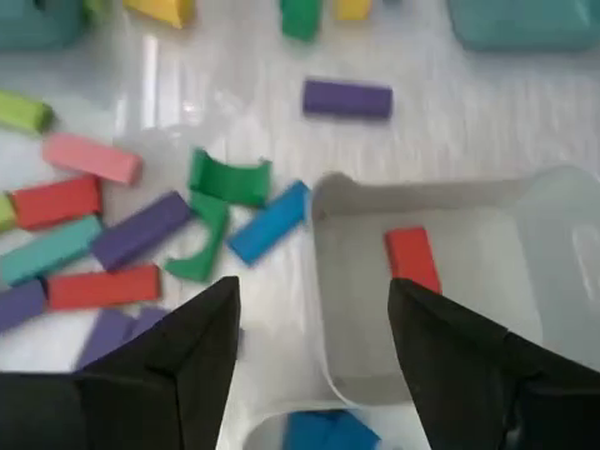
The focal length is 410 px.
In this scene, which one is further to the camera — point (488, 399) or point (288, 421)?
point (288, 421)

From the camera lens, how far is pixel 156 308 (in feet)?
0.922

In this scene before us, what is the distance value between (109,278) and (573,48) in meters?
0.458

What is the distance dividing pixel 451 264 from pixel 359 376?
0.380 ft

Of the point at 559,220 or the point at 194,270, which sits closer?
the point at 194,270

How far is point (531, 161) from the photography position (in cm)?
37.1

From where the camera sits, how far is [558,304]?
0.311 meters

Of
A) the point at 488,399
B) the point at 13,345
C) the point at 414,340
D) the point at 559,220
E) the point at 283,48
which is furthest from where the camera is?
the point at 283,48

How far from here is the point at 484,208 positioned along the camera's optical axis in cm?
34.8

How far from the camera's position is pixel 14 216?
0.283 m

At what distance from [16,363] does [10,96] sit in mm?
208

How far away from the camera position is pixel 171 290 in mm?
299

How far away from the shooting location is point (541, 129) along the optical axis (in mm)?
382

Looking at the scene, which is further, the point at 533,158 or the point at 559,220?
the point at 533,158

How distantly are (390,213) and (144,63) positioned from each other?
0.250 m

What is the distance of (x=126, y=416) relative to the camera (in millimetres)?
43

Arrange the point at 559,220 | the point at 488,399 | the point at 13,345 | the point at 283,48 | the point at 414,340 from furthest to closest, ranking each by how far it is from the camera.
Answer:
the point at 283,48, the point at 559,220, the point at 13,345, the point at 414,340, the point at 488,399

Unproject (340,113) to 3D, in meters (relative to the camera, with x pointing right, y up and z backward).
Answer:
(0.034, 0.096, -0.352)

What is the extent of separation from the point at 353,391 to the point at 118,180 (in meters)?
0.227

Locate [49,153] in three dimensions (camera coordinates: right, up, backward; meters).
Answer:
(-0.196, 0.056, -0.299)

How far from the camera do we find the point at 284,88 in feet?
1.180

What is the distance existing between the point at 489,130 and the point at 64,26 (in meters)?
0.378

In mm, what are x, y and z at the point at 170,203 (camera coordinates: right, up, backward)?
(-98, 16, -299)
